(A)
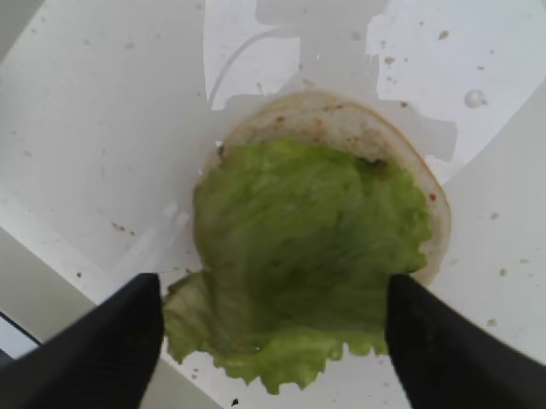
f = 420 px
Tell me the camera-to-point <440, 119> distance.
0.139 meters
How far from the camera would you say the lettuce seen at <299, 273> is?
0.124 meters
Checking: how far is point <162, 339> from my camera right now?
0.119 meters
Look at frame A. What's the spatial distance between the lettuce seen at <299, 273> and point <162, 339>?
0.044 meters
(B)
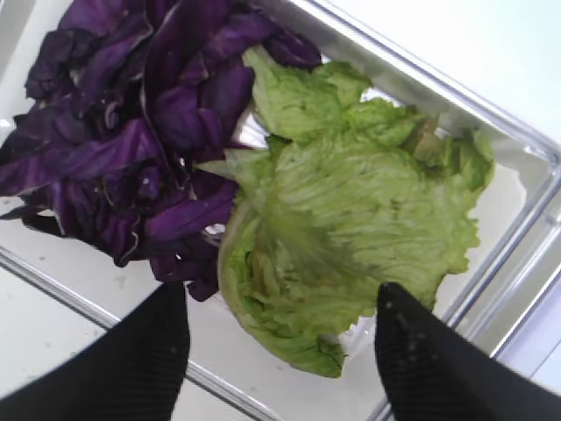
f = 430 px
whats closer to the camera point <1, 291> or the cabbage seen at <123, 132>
the cabbage seen at <123, 132>
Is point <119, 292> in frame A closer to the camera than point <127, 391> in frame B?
no
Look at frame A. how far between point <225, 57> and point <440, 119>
0.074 meters
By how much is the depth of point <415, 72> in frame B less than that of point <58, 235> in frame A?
0.026 meters
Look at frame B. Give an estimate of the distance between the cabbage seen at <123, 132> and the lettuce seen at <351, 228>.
0.098 meters
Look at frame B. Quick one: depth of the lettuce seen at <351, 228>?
0.153 meters
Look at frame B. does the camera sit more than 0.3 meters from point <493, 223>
no
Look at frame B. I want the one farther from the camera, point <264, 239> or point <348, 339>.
point <348, 339>
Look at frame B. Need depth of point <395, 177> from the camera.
0.156 meters
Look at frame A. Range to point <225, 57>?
0.139 meters
